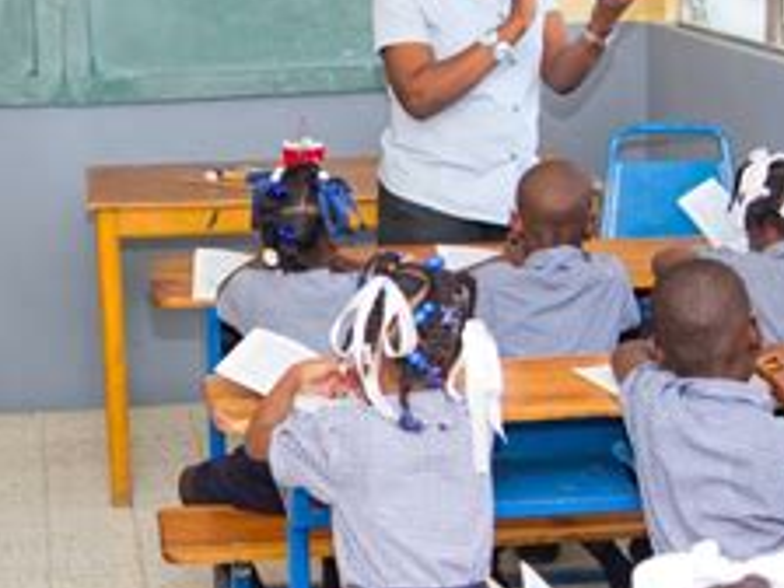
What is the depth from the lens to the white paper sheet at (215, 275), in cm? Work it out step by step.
Edge pixels: (191, 260), (252, 260)
Physical size across the line of sight ≈ 13.7 cm
Size in the image = 252 - 191 = 61 px
Focal length ≈ 2390 px
Distance from the camera = focal length * physical size / size in the image = 2390 * 13.7 / 61 = 536.8 cm
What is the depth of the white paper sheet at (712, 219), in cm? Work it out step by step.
Edge pixels: (694, 185), (744, 251)
Physical size across the line of sight ≈ 18.1 cm
Size in the image = sqrt((744 - 694)^2 + (251 - 185)^2) = 83 px
Distance from the camera = focal length * physical size / size in the image = 2390 * 18.1 / 83 = 521.2 cm
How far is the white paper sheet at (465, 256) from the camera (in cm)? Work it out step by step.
Edge pixels: (436, 252), (501, 252)
Physical size across the line of sight ≈ 13.3 cm
Size in the image = 501 - 436 = 65 px
Distance from the camera = focal length * physical size / size in the image = 2390 * 13.3 / 65 = 489.0 cm
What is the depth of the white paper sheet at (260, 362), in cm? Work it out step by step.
Edge pixels: (213, 372), (318, 355)
Physical size across the line of sight ≈ 19.1 cm
Size in the image = sqrt((318 - 213)^2 + (372 - 355)^2) = 106 px
Distance from the camera = focal length * physical size / size in the image = 2390 * 19.1 / 106 = 430.7 cm
